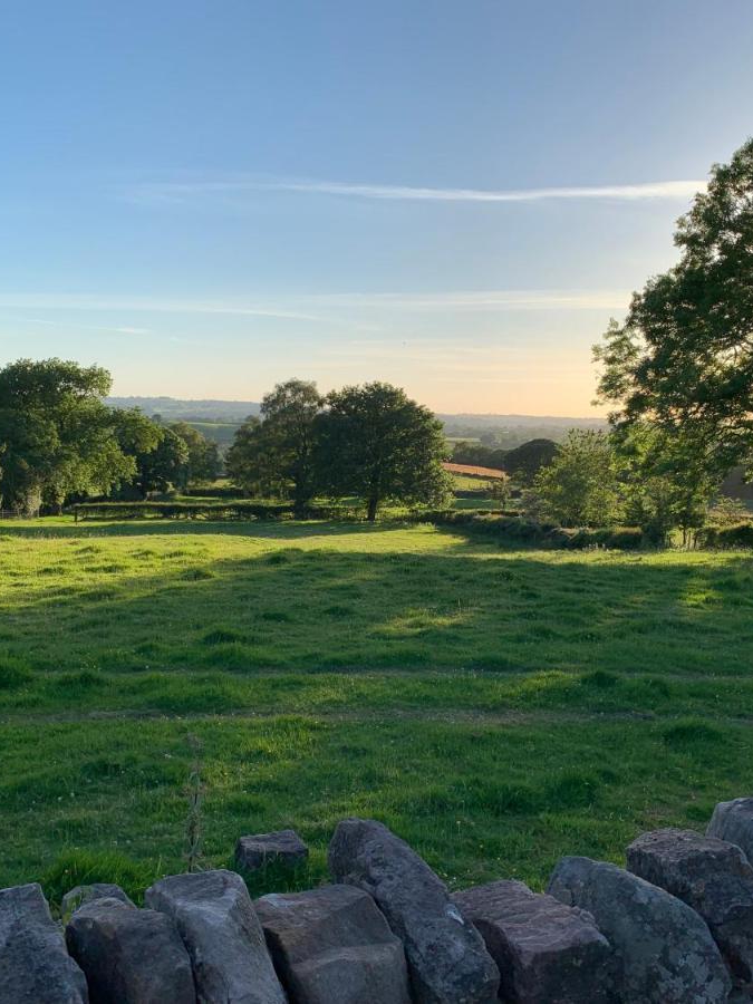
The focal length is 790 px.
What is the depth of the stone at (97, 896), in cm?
430.1
